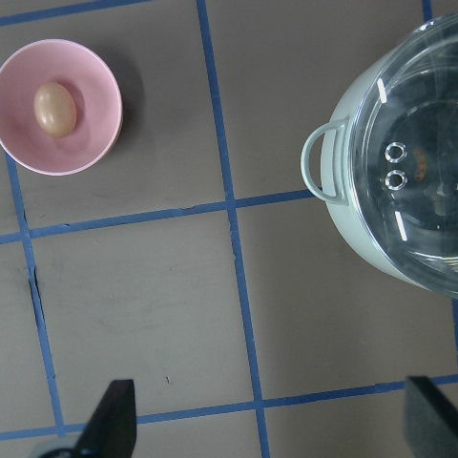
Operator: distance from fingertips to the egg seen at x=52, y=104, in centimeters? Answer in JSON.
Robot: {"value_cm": 42.1}
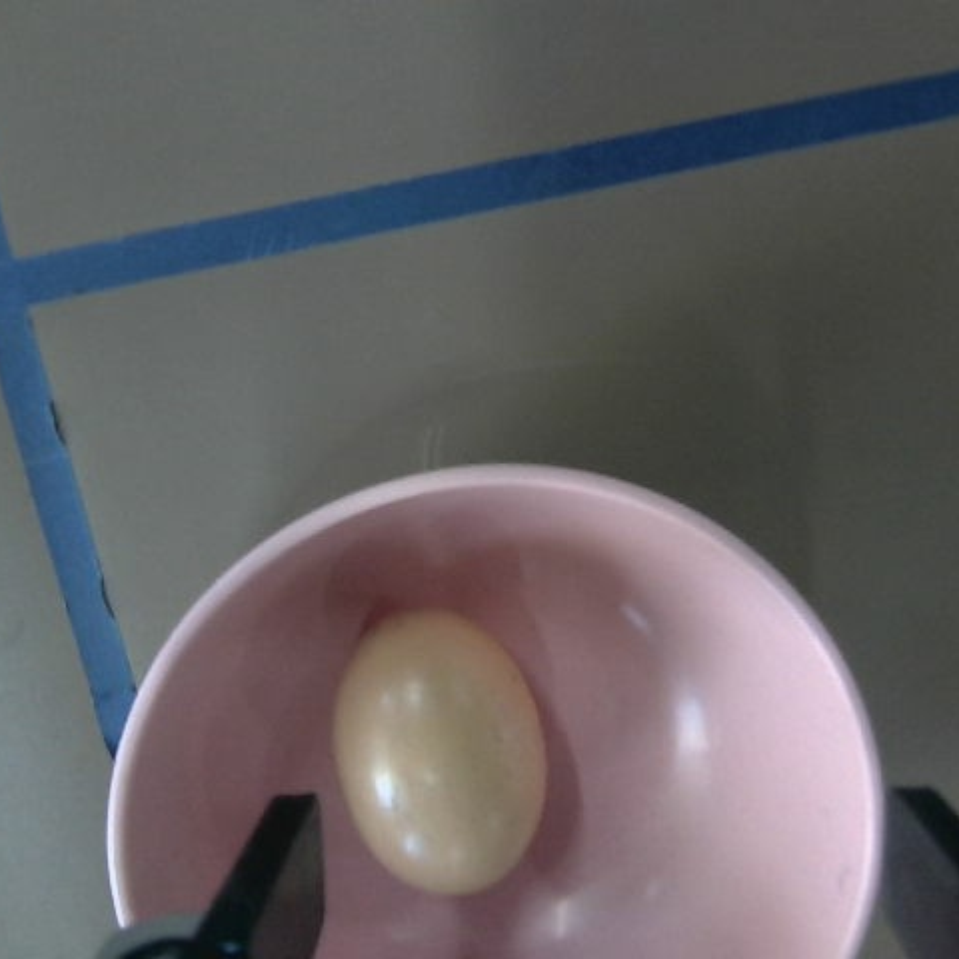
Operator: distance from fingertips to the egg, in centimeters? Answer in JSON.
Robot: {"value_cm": 4.0}
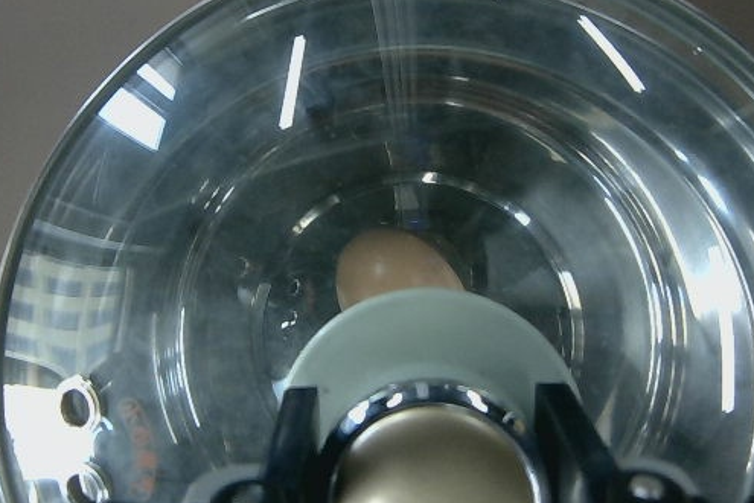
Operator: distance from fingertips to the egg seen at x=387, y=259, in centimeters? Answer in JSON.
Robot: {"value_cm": 9.7}
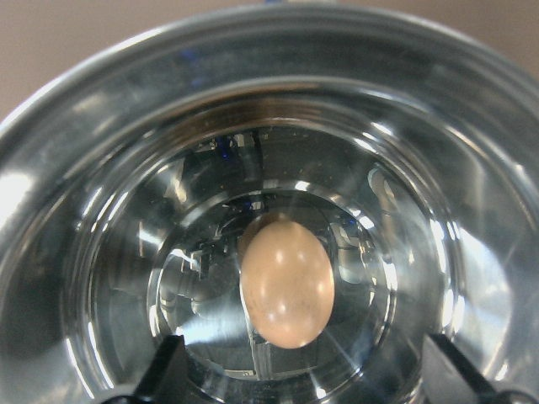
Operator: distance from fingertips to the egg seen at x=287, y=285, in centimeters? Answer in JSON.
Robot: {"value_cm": 2.4}
